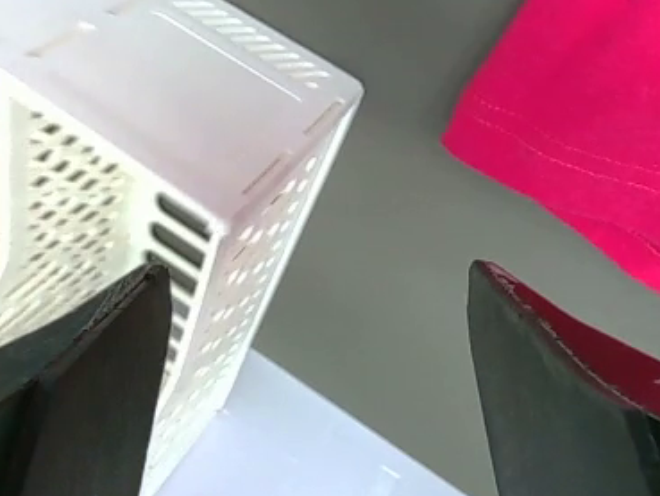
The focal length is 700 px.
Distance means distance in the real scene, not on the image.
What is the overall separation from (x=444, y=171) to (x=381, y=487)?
255 mm

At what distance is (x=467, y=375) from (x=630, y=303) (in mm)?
86

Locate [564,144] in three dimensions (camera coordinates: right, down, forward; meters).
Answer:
(0.071, -0.032, 0.212)

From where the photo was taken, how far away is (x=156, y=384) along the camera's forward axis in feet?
0.459

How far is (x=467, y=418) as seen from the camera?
1.092 ft

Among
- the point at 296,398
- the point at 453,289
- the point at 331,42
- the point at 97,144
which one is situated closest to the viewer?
the point at 97,144

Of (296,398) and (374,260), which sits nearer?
(374,260)

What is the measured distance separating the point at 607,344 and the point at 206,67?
16.7 centimetres

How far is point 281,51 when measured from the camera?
0.245 metres

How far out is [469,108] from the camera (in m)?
0.221

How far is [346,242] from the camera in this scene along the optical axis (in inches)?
11.85

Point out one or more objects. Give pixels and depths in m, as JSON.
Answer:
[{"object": "white slotted organiser", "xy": [36, 65], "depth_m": 0.203}]

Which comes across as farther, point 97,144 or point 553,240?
point 553,240

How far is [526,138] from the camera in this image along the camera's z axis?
21.6 cm

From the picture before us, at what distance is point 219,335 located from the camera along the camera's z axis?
11.20 inches

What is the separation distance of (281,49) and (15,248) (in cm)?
12.8

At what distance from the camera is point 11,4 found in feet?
0.709

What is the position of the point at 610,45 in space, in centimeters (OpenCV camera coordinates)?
(7.8, -5.6, 19.2)
